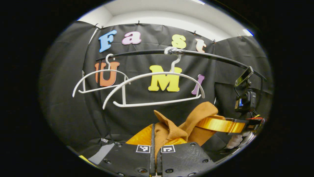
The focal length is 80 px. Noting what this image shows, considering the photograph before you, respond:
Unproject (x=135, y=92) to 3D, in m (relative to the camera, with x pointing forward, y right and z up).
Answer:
(0.770, -0.210, -0.029)

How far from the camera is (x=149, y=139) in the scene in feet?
0.288

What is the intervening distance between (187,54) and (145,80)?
604 mm

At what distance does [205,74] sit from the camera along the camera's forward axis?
2.589 feet

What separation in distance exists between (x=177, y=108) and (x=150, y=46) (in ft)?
2.736

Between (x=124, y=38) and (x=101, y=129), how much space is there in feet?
4.418

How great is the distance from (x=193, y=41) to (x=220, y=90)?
77.0 cm

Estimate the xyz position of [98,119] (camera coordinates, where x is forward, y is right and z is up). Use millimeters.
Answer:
(765, -778, -452)

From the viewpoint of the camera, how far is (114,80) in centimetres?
71.4

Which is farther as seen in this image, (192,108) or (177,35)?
(192,108)

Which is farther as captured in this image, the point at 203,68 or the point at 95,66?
the point at 203,68

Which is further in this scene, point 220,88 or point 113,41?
point 220,88

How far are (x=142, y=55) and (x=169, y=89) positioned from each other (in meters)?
0.472

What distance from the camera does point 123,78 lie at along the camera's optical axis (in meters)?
0.729

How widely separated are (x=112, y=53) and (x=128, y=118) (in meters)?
0.841

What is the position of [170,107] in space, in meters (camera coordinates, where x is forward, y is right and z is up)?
(0.854, 0.158, -0.224)

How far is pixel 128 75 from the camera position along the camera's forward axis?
0.727 meters

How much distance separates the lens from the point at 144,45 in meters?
0.677

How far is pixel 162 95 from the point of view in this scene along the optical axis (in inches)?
31.92

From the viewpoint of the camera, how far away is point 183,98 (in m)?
0.852

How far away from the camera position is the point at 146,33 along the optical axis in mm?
647
